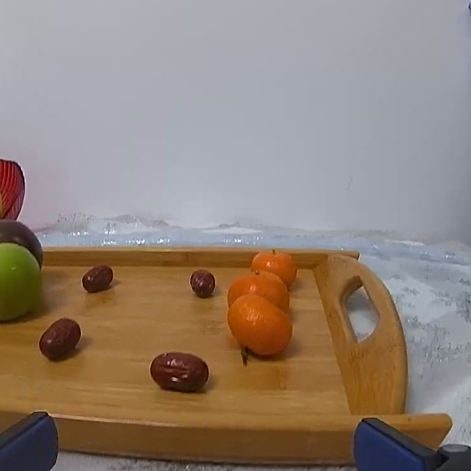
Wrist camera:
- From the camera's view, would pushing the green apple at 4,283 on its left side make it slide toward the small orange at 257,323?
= yes
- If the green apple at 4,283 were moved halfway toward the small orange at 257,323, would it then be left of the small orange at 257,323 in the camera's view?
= yes
